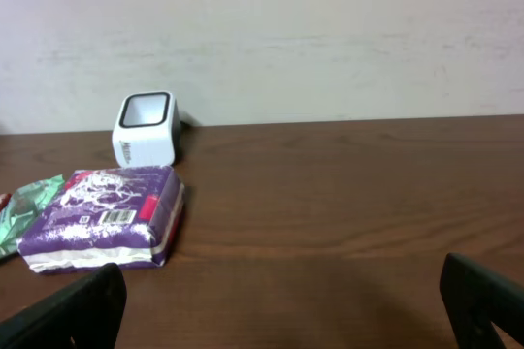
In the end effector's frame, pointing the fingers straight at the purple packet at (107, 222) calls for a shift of 16 cm to the left and 9 cm down.
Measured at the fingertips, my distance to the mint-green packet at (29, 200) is 39 cm.
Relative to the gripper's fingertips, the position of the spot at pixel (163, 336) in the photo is lower.
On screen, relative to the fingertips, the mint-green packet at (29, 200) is higher.
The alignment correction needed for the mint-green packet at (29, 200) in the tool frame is 28 cm to the left and 11 cm down.
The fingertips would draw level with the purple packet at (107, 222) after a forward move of 18 cm.
